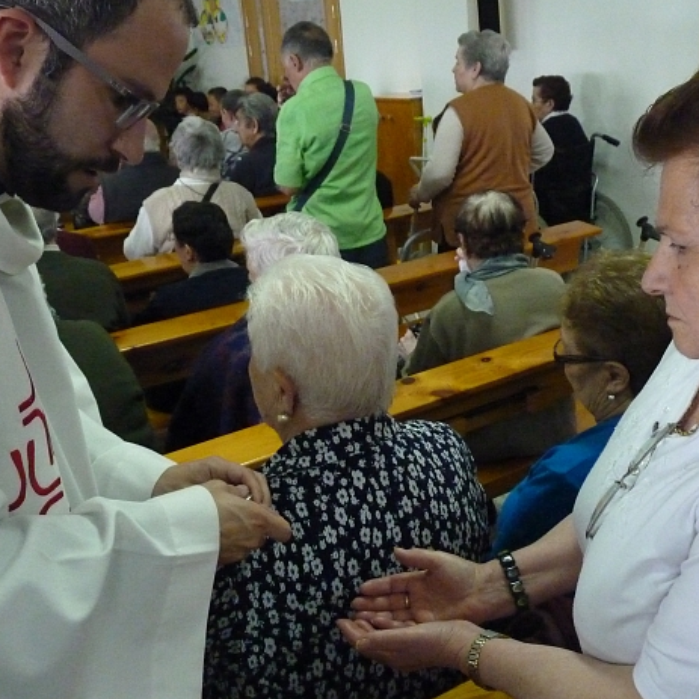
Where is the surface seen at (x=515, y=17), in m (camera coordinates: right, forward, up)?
(1.14, 6.30, 2.27)

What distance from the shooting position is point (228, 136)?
6.48m

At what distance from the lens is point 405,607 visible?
4.32 feet

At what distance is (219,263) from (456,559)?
6.68ft

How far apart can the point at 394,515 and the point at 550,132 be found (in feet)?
15.3

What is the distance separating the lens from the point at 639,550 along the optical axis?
0.97 meters

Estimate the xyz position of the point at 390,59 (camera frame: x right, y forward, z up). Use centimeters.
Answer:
(33, 743, 233)

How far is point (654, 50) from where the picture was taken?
543 cm

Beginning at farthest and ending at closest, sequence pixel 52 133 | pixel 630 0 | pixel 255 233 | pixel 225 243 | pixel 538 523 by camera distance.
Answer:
pixel 630 0 > pixel 225 243 > pixel 255 233 > pixel 538 523 > pixel 52 133

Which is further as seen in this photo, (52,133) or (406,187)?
(406,187)

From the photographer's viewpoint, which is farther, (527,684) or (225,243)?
(225,243)

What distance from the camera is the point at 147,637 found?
1059mm

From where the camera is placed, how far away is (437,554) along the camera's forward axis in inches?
52.0

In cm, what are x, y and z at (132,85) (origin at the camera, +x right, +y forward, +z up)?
(-25, 109, 31)

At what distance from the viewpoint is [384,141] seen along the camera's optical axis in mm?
7459

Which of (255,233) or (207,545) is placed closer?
(207,545)

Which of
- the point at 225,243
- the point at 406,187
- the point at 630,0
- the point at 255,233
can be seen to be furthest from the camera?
the point at 406,187

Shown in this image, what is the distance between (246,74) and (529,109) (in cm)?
561

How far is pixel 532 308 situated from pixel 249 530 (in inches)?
65.6

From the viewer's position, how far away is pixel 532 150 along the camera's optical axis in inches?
179

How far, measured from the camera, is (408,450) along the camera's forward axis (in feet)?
4.50

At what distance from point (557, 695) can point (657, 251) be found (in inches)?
20.5

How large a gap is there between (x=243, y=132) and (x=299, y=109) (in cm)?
136
